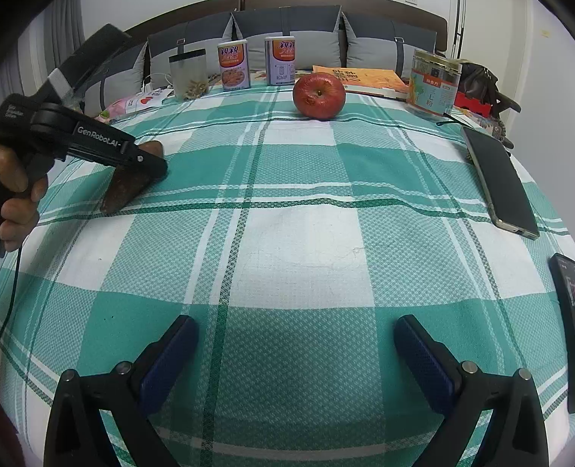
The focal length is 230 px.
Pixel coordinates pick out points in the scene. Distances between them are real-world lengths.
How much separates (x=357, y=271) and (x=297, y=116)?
240 millimetres

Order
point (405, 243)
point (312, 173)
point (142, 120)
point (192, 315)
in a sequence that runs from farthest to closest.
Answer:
point (142, 120)
point (312, 173)
point (405, 243)
point (192, 315)

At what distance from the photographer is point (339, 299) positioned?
0.114 meters

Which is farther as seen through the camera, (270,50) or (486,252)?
(270,50)

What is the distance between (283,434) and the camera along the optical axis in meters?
0.071

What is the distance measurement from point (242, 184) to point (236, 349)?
0.128m

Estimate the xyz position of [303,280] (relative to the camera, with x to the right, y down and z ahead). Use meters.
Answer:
(0.009, 0.025, 0.123)

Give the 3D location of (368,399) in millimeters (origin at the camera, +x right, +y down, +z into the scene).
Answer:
(36, 73, 80)

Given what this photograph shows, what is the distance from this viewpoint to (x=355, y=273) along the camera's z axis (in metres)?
0.124

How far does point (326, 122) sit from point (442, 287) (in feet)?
0.769

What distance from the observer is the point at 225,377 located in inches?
3.52

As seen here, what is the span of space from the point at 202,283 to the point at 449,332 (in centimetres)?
14.0

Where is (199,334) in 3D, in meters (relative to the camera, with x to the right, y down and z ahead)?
(-0.045, 0.050, 0.103)

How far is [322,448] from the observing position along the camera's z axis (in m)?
0.066

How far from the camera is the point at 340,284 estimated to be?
0.120 meters

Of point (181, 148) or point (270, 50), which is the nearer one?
point (181, 148)

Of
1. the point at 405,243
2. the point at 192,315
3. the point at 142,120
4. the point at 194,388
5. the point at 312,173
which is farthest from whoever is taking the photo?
the point at 142,120

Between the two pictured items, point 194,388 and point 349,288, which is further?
point 349,288

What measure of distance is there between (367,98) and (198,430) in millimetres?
487

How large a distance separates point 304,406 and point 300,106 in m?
0.297

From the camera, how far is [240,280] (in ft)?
0.409

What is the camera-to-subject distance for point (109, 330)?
10.1 centimetres

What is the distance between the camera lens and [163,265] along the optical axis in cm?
13.3
